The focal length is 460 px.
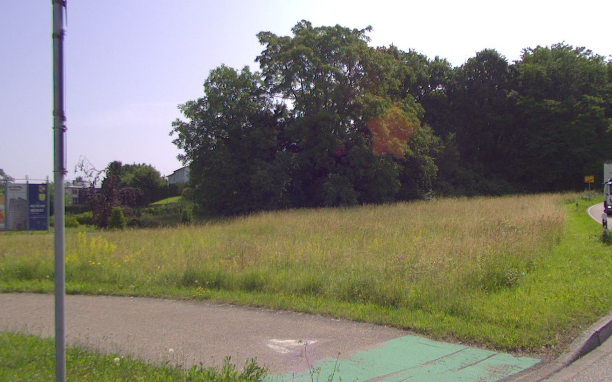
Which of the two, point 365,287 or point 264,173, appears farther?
point 264,173

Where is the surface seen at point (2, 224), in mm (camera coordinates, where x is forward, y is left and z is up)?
(36706, 23805, -2511)

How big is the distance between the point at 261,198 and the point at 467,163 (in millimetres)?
36176

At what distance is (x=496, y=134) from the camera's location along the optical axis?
74948 mm

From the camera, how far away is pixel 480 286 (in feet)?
23.4

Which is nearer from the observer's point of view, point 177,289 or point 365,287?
point 365,287

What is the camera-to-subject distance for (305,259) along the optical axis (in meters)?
9.98

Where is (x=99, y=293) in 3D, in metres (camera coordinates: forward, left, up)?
(9.05, 4.04, -1.93)

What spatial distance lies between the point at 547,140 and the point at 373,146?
94.4 ft

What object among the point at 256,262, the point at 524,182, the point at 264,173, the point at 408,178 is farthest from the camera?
the point at 524,182

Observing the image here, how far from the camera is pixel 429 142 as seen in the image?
2267 inches

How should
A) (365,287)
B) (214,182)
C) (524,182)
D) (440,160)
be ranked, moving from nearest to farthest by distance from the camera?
(365,287)
(214,182)
(440,160)
(524,182)

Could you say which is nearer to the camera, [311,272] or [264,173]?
[311,272]

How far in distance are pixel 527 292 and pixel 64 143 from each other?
22.1 feet

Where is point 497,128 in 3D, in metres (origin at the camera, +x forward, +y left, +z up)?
(68.06, -28.11, 8.86)

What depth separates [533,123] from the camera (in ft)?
224

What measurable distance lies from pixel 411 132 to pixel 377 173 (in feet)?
34.4

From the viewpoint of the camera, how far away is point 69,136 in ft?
9.83

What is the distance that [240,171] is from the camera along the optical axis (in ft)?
159

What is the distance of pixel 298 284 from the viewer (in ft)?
27.1

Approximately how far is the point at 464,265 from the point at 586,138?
67.2m

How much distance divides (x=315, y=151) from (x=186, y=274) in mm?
35652

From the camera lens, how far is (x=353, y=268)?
8.74m
